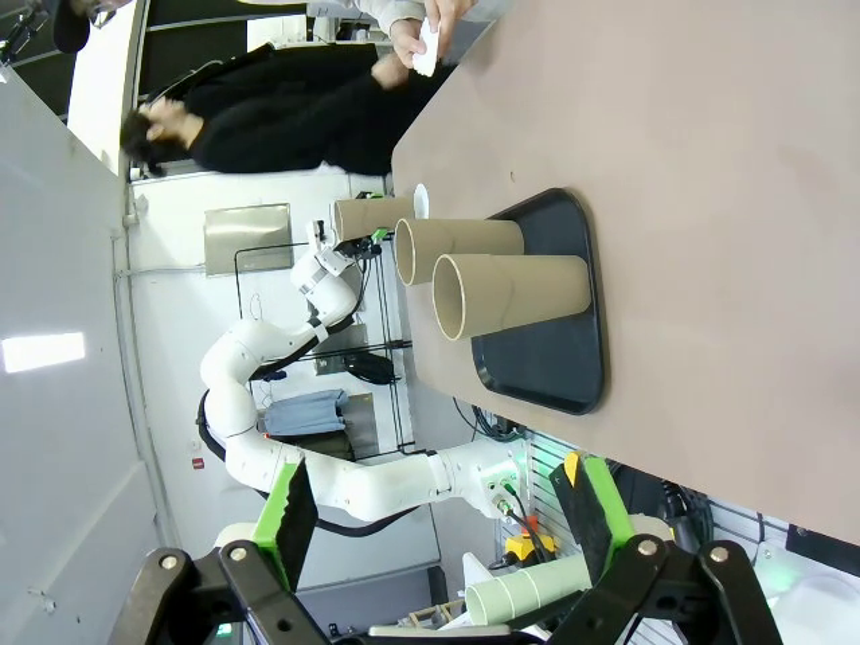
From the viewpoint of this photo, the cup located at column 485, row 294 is 451mm away.
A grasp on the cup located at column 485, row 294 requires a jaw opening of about 71mm.
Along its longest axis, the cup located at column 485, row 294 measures 170mm.
